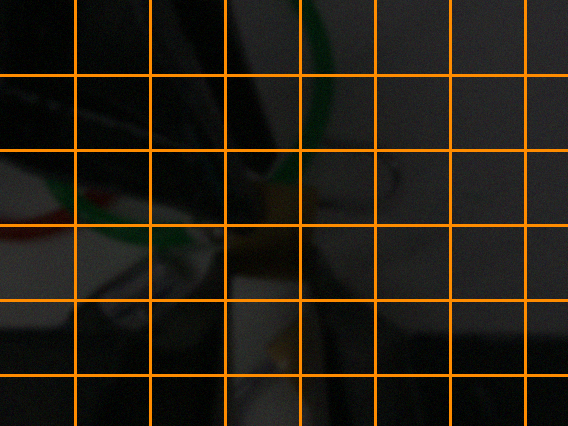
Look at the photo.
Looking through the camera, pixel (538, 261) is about 188 millimetres away.
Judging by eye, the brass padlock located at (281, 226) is 142 millimetres from the camera.
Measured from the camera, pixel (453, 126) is 212 millimetres away.
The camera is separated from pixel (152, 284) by 192 millimetres.
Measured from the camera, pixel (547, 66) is 214 millimetres away.
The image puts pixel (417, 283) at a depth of 193 millimetres.
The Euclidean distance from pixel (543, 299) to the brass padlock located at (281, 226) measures 136 millimetres.
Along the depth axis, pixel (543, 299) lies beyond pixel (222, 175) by 63 millimetres.
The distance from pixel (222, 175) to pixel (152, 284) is 99 millimetres.
